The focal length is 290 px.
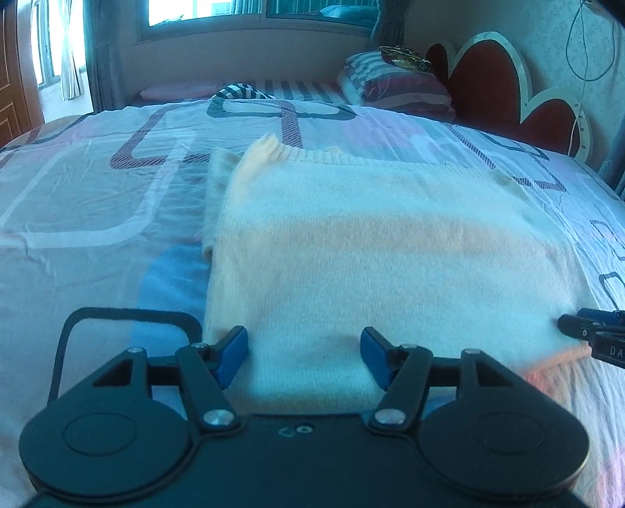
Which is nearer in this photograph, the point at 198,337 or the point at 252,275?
the point at 198,337

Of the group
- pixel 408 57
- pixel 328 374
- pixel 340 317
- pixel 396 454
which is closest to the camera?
pixel 396 454

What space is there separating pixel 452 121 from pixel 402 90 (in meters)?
0.329

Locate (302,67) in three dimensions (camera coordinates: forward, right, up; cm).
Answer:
(162.8, -2.2, 133.3)

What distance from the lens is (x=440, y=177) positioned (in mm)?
300

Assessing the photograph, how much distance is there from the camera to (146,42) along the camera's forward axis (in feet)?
4.196

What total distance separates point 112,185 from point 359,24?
2.099m

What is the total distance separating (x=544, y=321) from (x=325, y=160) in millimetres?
275

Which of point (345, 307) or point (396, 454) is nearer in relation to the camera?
point (396, 454)

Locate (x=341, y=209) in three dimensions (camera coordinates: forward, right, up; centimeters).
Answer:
(22.9, 2.9, 4.5)

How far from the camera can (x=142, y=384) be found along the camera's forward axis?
0.070 m

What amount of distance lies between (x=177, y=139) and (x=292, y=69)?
172.1 cm

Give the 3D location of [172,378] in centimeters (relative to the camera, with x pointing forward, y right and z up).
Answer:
(9.0, -4.7, -4.0)

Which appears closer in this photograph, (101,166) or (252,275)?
(252,275)

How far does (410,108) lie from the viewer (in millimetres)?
1218

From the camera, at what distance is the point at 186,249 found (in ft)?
0.682

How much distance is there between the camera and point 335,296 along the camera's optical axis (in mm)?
186

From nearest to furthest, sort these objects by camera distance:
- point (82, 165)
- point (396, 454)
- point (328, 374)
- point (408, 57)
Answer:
1. point (396, 454)
2. point (328, 374)
3. point (82, 165)
4. point (408, 57)

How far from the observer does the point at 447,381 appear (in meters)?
0.091

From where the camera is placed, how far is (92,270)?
0.183 m

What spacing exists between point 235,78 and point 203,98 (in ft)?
1.373

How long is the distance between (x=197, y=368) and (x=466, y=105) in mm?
1801

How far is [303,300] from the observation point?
0.181 meters
